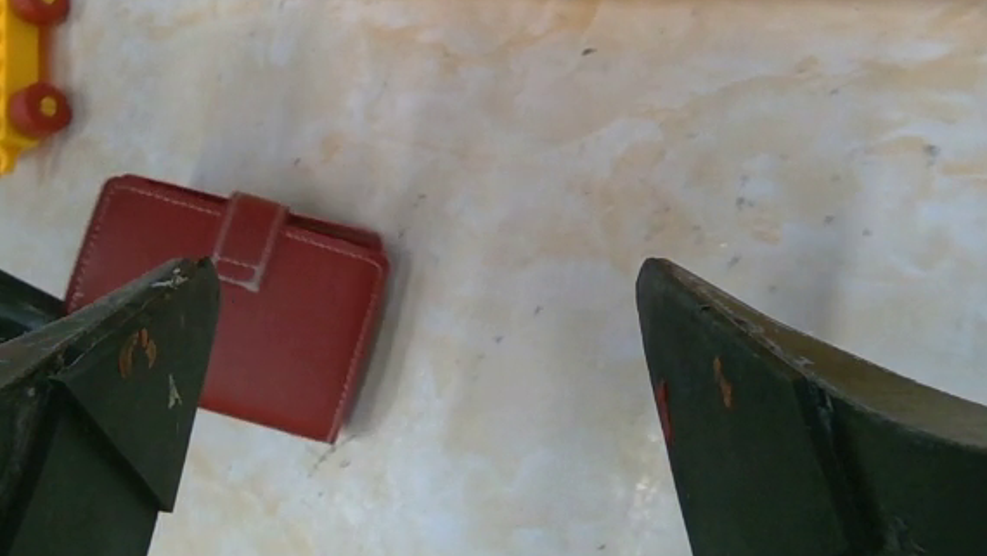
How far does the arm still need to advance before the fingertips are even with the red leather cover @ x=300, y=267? around 6.3 centimetres
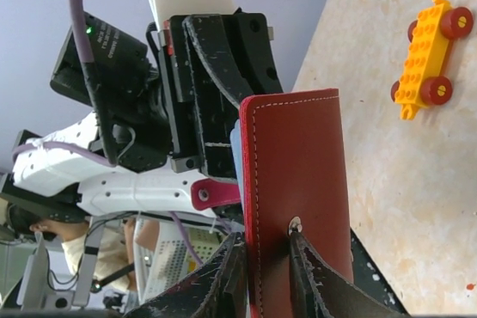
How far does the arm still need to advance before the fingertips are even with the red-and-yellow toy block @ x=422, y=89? around 21.8 centimetres
